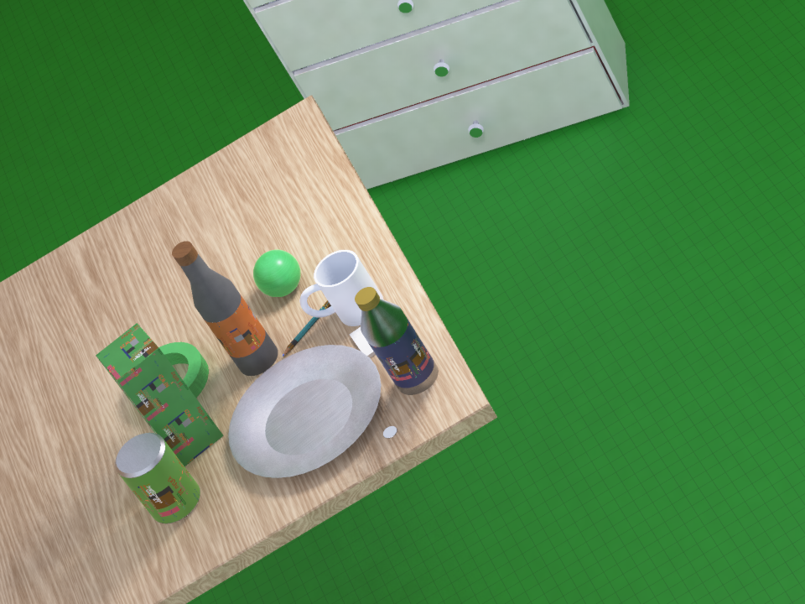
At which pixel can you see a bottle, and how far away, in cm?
(226, 314), 357.0 cm

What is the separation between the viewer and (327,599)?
170.76 inches

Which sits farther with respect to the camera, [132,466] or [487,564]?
[487,564]

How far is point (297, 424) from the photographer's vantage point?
139.60 inches

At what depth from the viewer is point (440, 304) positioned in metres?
4.695

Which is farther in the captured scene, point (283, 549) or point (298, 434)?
point (283, 549)

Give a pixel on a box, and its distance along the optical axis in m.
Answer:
(159, 393), 3.509 m

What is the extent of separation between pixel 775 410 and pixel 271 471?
3.435 ft

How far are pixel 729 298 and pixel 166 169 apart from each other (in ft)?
4.494

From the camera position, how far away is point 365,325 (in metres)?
3.423

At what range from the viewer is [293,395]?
358.6cm

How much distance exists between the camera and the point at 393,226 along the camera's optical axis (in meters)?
4.888

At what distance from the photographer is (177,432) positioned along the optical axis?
3.554m

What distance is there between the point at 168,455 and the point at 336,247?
455 mm

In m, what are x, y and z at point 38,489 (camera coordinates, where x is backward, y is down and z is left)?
(-3.683, 0.260, 0.505)

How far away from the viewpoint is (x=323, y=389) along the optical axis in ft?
11.710

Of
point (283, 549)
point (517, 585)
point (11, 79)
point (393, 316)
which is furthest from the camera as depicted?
point (11, 79)

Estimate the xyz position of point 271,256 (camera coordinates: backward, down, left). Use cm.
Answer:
(-370.1, -6.4, 18.3)

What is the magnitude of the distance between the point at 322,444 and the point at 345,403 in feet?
0.223
